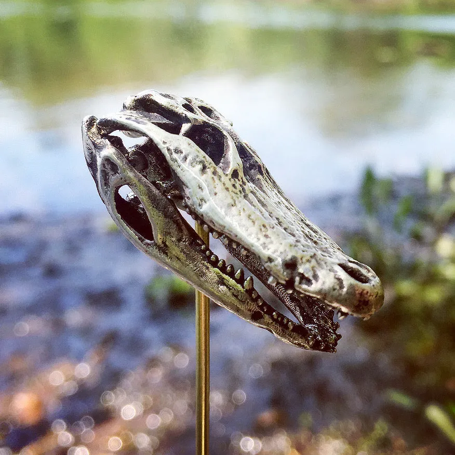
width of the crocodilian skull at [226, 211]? About 0.7 inches.
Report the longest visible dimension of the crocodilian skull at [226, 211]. Roughly 1.7 inches.
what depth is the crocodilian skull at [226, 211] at Roughly 3.0 inches.
